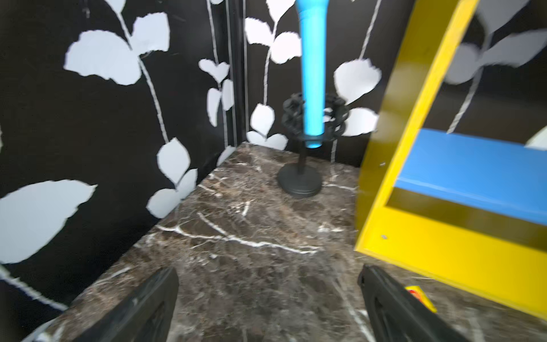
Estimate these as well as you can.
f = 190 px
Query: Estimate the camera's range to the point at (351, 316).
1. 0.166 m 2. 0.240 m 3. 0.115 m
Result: 2.
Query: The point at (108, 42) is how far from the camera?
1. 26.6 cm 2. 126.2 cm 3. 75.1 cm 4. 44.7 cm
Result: 1.
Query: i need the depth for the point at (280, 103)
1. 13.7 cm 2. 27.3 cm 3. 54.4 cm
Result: 3.
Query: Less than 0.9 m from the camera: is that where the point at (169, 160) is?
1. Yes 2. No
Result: 1.
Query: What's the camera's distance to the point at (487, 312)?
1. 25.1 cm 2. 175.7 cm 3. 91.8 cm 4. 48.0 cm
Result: 1.
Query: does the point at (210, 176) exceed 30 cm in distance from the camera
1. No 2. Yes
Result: 2.
